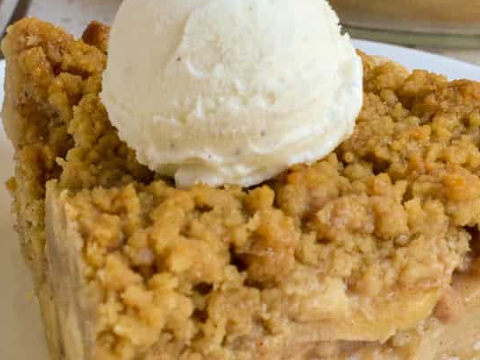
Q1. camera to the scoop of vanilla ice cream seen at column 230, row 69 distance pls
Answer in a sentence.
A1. The distance between the lens and the scoop of vanilla ice cream seen at column 230, row 69 is 0.395 metres.

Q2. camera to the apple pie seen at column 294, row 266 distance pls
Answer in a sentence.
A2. The distance between the lens and the apple pie seen at column 294, row 266 is 0.382 metres.

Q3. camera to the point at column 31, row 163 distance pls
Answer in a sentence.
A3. The distance between the lens and the point at column 31, row 163 is 0.420 metres.

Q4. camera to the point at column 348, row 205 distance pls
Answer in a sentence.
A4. The distance between the lens and the point at column 348, row 205 is 0.391 metres.

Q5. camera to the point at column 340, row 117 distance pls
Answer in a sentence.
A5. The distance between the lens and the point at column 340, row 117 is 0.408 metres.

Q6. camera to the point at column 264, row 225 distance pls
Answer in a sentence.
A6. The distance between the lens and the point at column 264, row 225 is 0.382 metres.

